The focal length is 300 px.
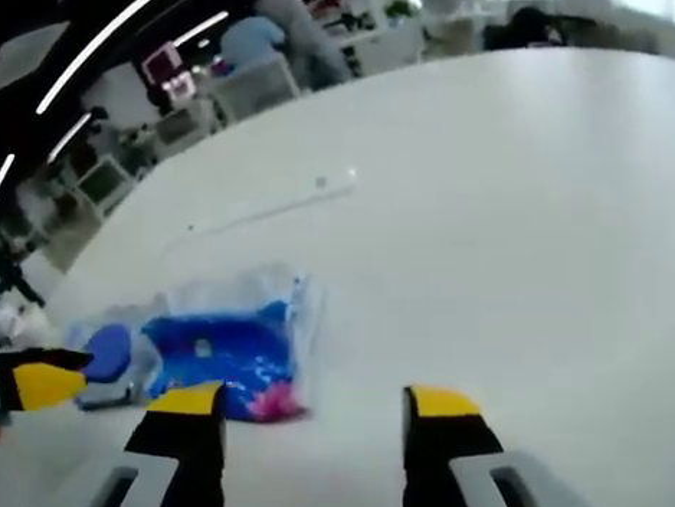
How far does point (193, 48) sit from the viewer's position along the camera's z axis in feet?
12.717

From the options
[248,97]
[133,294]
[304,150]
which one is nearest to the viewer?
[133,294]

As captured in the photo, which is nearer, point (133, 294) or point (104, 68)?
point (133, 294)

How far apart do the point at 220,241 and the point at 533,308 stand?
32.2 cm

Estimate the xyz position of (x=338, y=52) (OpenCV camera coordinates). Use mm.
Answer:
(50, -1667, 2142)

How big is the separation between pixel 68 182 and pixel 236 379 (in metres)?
5.903

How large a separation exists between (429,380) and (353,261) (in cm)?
11.8

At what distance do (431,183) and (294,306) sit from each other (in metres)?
0.189

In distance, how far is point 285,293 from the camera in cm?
18.6

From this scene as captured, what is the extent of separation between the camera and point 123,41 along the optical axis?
3.142 m

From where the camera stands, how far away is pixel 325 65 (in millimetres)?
2111

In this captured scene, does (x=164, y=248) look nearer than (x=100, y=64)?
Yes

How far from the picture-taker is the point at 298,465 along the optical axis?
0.137 metres

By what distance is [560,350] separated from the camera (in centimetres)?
13.3

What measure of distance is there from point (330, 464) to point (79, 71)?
5789 millimetres

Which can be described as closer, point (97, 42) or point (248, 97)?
point (248, 97)

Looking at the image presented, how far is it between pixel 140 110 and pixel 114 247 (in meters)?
5.060

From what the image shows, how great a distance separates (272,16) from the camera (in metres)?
1.770

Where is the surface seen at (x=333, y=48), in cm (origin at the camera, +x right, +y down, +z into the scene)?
(0.4, -167.4, 208.6)

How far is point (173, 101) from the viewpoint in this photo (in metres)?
2.073

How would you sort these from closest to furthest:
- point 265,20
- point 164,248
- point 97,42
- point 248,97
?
point 164,248 → point 248,97 → point 265,20 → point 97,42

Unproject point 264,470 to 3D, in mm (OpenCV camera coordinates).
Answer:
(-39, 125, 139)

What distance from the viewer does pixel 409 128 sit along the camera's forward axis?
396 mm
